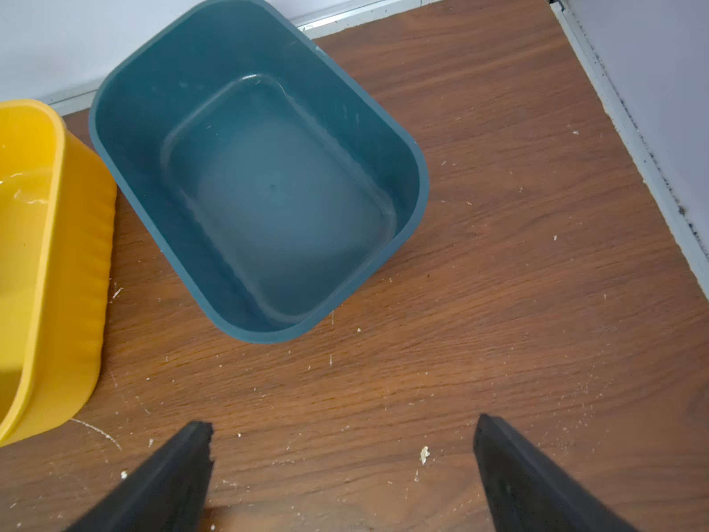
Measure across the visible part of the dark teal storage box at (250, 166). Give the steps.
Real span ≈ 16.4 cm
Opposite edges: (158, 245), (351, 80)
Span in pixels = √((351 − 158)² + (245 − 80)²) = 254 px
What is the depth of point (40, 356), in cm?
18.2
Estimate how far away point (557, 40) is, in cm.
28.3
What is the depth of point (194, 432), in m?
0.085
